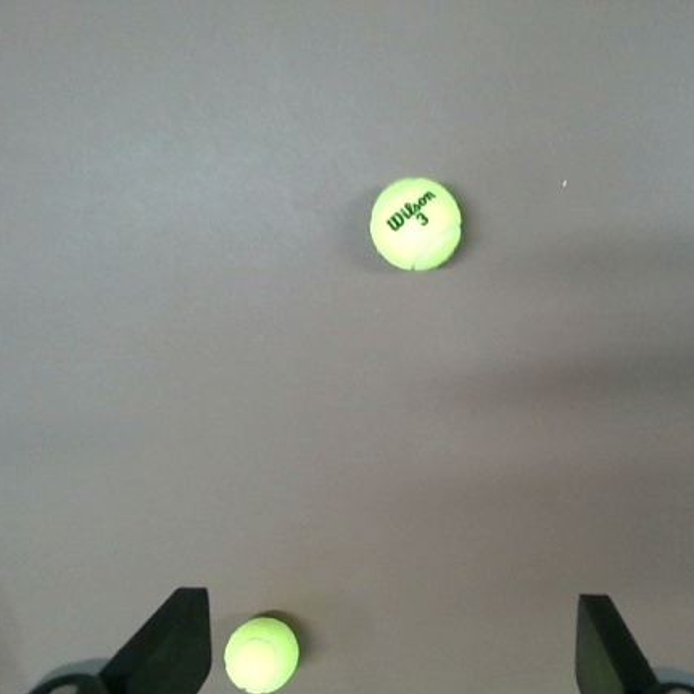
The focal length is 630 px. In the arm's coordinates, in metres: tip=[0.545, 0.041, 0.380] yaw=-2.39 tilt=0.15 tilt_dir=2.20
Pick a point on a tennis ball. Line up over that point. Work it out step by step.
Tennis ball: pixel (416, 216)
Where the gripper would land: (429, 358)
Offset right in the image: about -0.006 m
Offset up in the image: about 0.117 m
Image right, in the arm's axes = (cos(yaw), sin(yaw)) = (cos(-2.39), sin(-2.39)) = (-0.731, -0.683)
Image up, in the arm's axes = (-sin(yaw), cos(yaw)) = (0.683, -0.731)
Move = offset right * image right + offset up * image up = -0.006 * (-0.731, -0.683) + 0.117 * (0.683, -0.731) = (0.084, -0.081) m
Goal = tip + move = (0.545, 0.041) + (0.084, -0.081) = (0.629, -0.040) m
Length of the move = sqrt(0.084^2 + (-0.081)^2) = 0.117 m
Lined up already (within 0.02 m)? 0.117 >= 0.02, so no
